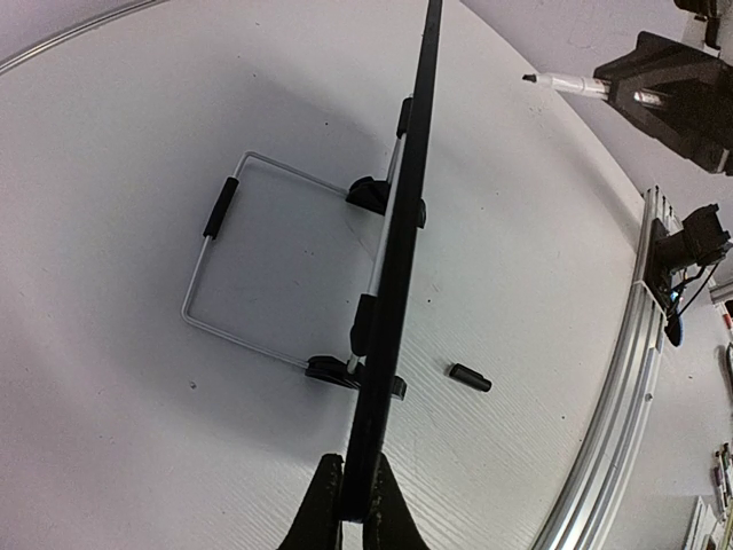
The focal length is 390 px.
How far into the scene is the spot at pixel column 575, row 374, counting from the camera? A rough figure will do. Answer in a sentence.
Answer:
The camera sees the spot at pixel column 575, row 374 at a depth of 38 cm.
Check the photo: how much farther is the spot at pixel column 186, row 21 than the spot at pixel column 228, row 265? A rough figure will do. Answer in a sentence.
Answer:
With the spot at pixel column 228, row 265 set to zero depth, the spot at pixel column 186, row 21 sits at 8 cm.
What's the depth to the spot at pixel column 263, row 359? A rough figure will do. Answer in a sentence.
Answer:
The spot at pixel column 263, row 359 sits 27 cm from the camera.
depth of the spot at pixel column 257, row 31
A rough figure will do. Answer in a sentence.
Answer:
Along the camera's viewing axis, the spot at pixel column 257, row 31 is 39 cm out.
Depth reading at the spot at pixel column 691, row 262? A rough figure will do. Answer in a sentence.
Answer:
Along the camera's viewing axis, the spot at pixel column 691, row 262 is 49 cm out.
